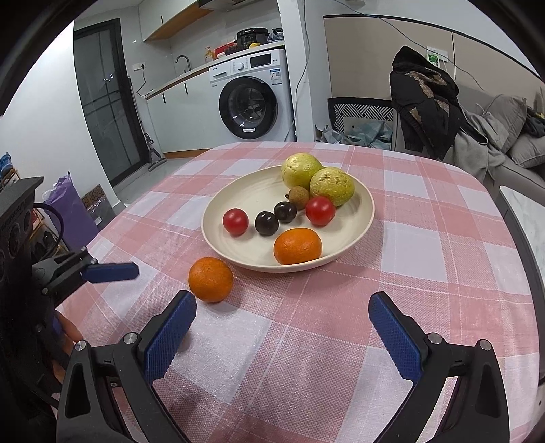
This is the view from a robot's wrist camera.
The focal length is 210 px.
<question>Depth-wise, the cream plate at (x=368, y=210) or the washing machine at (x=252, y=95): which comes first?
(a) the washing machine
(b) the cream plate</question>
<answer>b</answer>
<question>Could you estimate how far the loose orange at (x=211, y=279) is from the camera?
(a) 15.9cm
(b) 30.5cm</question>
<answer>a</answer>
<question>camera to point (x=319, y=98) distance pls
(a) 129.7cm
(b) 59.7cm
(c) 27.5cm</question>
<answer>a</answer>
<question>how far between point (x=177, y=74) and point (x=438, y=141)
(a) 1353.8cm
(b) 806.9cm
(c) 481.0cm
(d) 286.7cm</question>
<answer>d</answer>
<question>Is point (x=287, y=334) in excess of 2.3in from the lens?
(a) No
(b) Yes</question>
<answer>b</answer>
